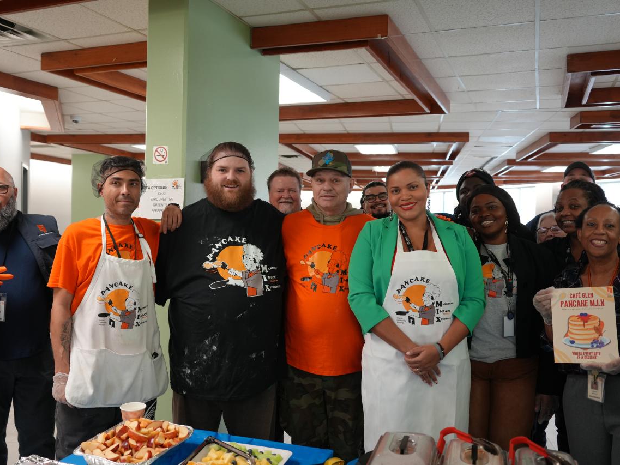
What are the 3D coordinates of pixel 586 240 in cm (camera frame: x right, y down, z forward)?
(119, 3, 215)

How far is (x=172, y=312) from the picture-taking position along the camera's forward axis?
7.58 ft

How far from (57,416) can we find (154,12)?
8.19ft

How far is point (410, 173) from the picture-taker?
2.17 metres

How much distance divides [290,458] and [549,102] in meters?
5.92

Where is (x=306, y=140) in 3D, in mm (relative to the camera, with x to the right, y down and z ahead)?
(-66, -1566, 8422)

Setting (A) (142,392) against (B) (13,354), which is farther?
(B) (13,354)

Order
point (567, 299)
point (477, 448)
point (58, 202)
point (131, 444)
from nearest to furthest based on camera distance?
1. point (477, 448)
2. point (131, 444)
3. point (567, 299)
4. point (58, 202)

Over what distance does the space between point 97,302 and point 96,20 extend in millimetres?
2759

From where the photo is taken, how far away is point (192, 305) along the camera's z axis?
7.28 ft

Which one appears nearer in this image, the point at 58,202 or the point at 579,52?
the point at 579,52

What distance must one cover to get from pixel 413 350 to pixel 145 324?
1137 millimetres

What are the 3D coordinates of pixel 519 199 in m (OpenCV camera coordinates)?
(7.15, -1.13, 16.96)

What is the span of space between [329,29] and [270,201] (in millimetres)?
1374

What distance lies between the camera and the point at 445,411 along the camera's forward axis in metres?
2.09

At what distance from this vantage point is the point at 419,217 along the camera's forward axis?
2.23 meters

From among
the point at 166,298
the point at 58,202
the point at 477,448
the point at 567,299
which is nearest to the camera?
the point at 477,448

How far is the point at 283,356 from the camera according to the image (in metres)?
2.37

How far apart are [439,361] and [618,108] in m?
5.88

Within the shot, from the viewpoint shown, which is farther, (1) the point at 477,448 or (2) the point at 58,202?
(2) the point at 58,202

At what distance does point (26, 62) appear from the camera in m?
5.02

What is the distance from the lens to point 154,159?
325 centimetres

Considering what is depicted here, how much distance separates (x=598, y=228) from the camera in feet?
6.95
